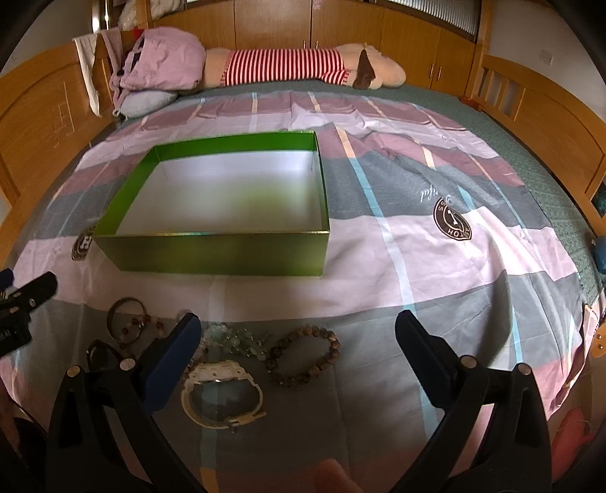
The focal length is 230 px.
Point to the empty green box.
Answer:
[212, 252]

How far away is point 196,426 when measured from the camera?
0.15 metres

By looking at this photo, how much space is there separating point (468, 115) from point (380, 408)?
50.14 inches

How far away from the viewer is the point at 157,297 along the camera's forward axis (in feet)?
0.76

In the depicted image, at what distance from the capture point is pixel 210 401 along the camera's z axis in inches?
6.74

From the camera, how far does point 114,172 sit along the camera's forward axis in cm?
40.5

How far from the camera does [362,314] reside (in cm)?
23.0

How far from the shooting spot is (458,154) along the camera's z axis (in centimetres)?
46.2

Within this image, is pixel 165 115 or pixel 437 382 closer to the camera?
pixel 437 382

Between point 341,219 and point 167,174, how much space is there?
1.038 ft

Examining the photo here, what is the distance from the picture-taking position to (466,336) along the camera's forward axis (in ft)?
0.68

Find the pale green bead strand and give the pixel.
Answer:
(235,342)

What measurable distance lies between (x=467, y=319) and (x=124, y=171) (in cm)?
67.9

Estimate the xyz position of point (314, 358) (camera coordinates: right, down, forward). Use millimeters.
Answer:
(14, 104, 203)

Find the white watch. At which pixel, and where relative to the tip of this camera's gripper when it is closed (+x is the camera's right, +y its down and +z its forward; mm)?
[221, 396], offset (-73, 101, 46)

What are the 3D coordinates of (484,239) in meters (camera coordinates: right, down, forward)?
(0.298, -0.013, 0.288)

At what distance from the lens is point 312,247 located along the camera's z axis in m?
0.22

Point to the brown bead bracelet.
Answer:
[303,355]

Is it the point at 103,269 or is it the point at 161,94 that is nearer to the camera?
the point at 103,269

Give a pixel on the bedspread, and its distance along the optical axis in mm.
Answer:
(434,266), 265 mm

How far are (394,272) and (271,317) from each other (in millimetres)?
150

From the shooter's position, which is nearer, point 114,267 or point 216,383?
point 216,383
